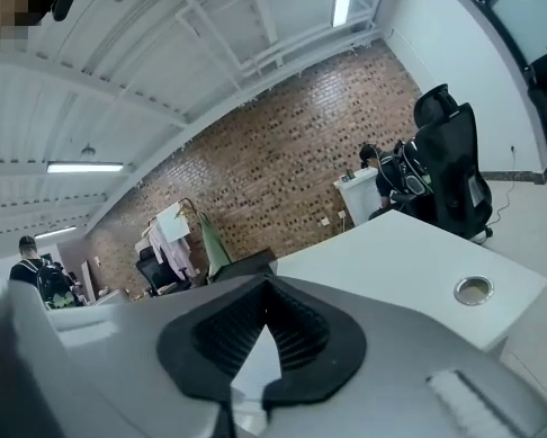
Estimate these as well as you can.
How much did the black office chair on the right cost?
I can't tell its price from a photo.
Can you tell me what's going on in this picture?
It's a tilted, wide-angle view over a gripper into a workspace with a brick wall, a white desk, office chairs, hanging clothes and a couple of people in the background.
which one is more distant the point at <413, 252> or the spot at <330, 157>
From the camera's viewpoint, the farther of the point at <413, 252> and the spot at <330, 157> is the spot at <330, 157>.
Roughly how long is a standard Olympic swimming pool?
50 metres
